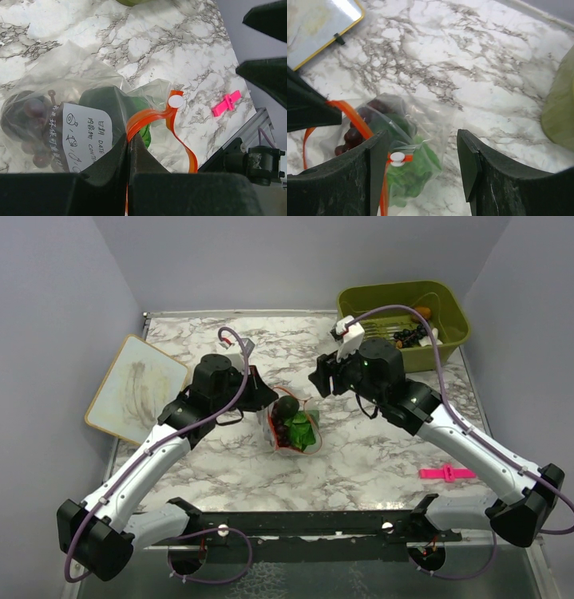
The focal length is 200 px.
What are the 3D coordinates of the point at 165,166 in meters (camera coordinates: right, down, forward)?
(0.050, 0.131, 0.455)

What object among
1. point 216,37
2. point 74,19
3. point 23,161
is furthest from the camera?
point 216,37

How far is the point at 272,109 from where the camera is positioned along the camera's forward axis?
0.737 meters

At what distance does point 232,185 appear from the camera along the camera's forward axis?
33 mm

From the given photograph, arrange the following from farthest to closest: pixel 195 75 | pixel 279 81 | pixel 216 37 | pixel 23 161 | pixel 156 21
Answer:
pixel 216 37 > pixel 195 75 > pixel 156 21 > pixel 23 161 > pixel 279 81

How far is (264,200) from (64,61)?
0.733 metres

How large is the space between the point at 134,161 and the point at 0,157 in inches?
11.30

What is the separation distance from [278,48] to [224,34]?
0.555 feet

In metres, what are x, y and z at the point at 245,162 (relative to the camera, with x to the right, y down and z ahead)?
(0.261, 0.138, 0.514)

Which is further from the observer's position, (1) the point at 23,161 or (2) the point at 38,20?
(2) the point at 38,20

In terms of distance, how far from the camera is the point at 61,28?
1.202ft

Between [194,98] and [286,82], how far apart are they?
0.407m

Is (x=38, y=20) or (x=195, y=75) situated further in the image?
(x=195, y=75)

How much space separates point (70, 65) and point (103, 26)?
0.380 ft

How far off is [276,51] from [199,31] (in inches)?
10.37

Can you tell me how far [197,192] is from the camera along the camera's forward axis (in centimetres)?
3.2

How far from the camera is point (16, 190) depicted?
31 millimetres

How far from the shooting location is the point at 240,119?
65.8 centimetres

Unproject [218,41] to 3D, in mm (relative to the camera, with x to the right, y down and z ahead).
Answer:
(238, -212, 649)

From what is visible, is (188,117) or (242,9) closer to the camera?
(188,117)

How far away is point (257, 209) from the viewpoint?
31mm

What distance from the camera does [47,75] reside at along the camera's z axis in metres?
0.341

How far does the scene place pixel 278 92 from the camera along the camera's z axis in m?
0.148
